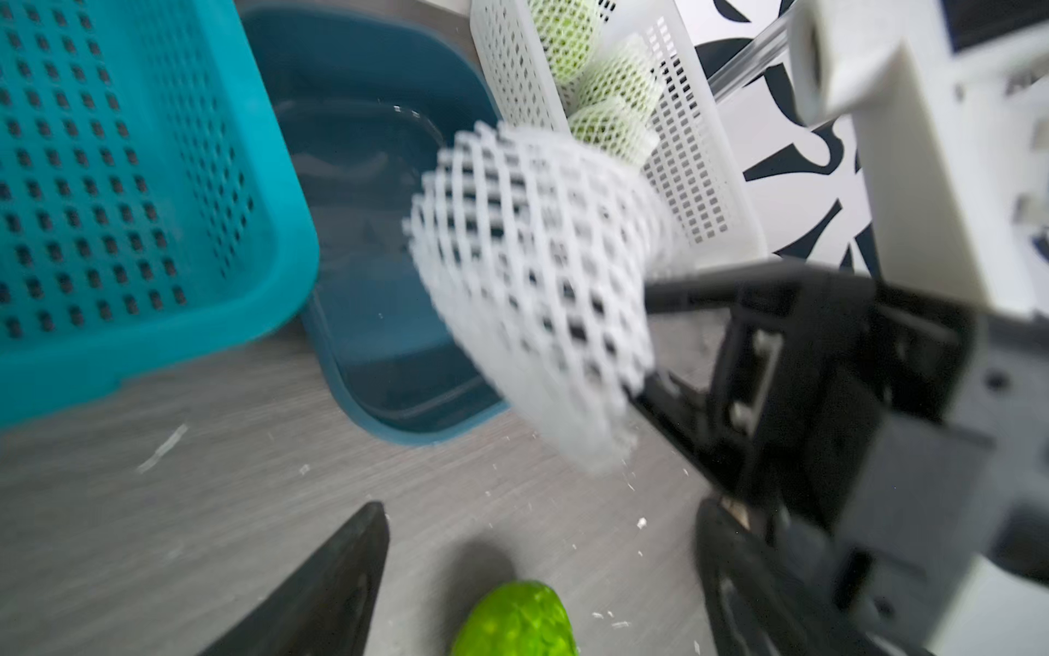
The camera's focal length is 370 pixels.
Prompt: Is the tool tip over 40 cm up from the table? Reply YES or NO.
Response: NO

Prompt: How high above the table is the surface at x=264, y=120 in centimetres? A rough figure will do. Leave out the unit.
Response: 11

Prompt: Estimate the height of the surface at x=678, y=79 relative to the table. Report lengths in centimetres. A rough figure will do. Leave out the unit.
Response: 9

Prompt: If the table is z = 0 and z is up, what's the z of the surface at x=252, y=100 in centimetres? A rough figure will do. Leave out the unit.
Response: 11

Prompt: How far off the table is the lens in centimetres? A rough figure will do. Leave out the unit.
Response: 26

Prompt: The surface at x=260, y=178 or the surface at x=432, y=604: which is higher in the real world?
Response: surface at x=260, y=178

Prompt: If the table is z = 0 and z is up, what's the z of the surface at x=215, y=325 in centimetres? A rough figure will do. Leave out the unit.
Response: 10

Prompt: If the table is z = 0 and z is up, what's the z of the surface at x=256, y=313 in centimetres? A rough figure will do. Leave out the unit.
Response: 10

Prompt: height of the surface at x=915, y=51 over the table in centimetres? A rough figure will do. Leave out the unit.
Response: 26

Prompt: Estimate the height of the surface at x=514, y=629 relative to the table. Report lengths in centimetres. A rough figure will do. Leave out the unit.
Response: 5

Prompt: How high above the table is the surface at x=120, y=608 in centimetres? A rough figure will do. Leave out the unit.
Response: 0

